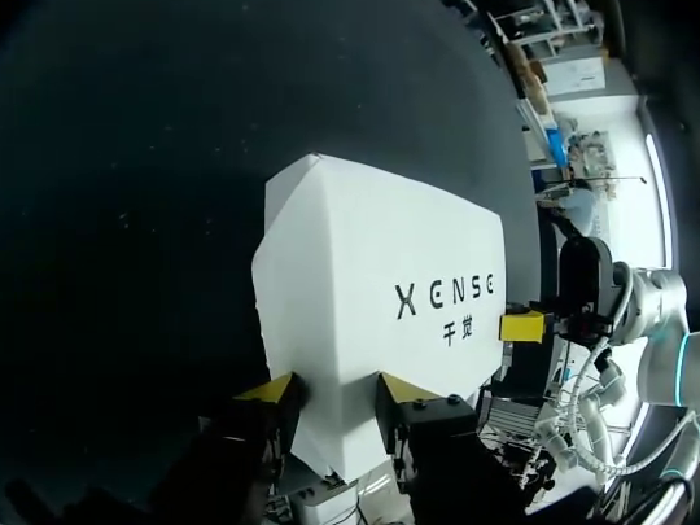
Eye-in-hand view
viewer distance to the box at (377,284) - 0.114 m.
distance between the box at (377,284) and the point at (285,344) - 0.047 m.
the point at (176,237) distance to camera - 0.096 m.
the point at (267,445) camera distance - 0.063 m.
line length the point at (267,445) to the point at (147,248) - 0.086 m.
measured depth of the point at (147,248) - 0.087 m.
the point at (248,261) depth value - 0.117 m.
